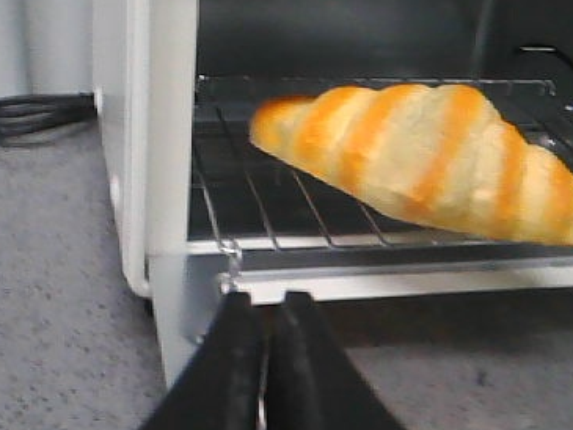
Between the spot at pixel column 525, row 79 and the spot at pixel column 327, row 121, the one closer to the camera is the spot at pixel column 327, row 121.
Measured from the camera, the closer of the spot at pixel column 51, row 320 and the spot at pixel column 322, row 357 is the spot at pixel column 322, row 357.
The spot at pixel column 247, row 297 sits 111 mm from the camera.
In this image, the depth of the spot at pixel column 562, row 72 is roughly 509 mm.
The range from the camera to the spot at pixel column 377, row 109 is 326 mm.
Straight-line distance, the spot at pixel column 525, row 79 to the spot at pixel column 377, row 109: 262 mm.
